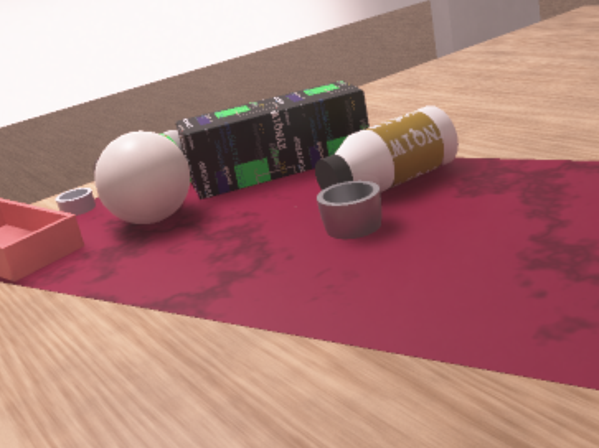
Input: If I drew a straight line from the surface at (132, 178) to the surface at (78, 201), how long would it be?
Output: 114mm.
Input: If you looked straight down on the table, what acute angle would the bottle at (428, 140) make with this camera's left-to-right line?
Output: 33 degrees.
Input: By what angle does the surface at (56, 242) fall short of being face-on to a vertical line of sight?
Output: 90 degrees.
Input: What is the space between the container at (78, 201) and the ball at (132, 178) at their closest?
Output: 50mm.
